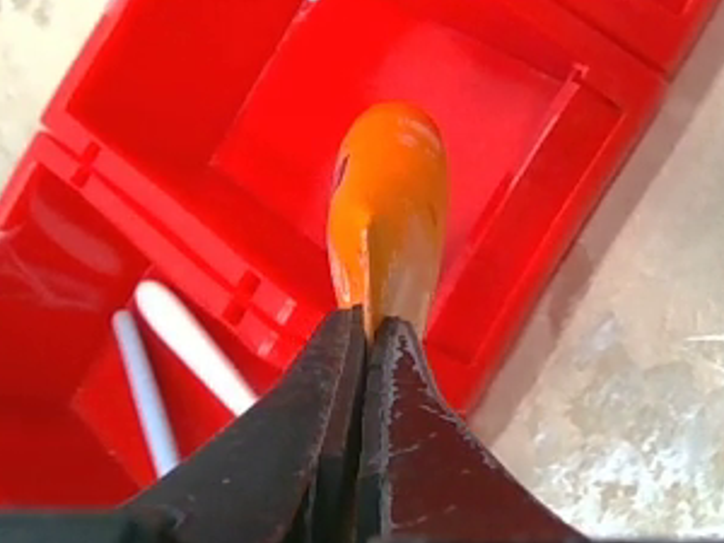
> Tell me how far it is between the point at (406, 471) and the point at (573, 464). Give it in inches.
About 8.9 inches
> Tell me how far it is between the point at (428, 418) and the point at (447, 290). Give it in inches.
About 7.1 inches
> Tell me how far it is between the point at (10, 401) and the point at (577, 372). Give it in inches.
About 8.9 inches
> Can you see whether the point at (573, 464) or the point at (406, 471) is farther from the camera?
The point at (573, 464)
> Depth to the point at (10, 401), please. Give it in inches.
About 15.3 inches
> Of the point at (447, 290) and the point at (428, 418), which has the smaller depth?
The point at (428, 418)
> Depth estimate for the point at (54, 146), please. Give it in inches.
About 13.4 inches
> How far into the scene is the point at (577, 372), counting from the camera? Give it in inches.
About 11.9 inches
